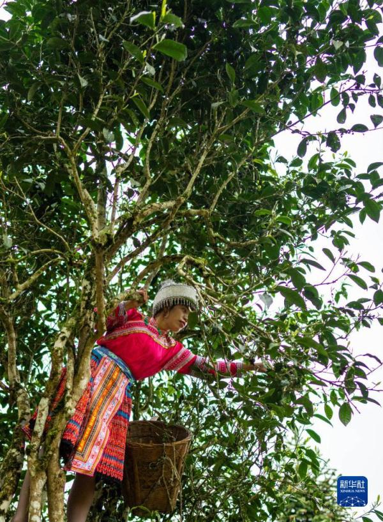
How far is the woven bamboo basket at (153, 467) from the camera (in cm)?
204.3
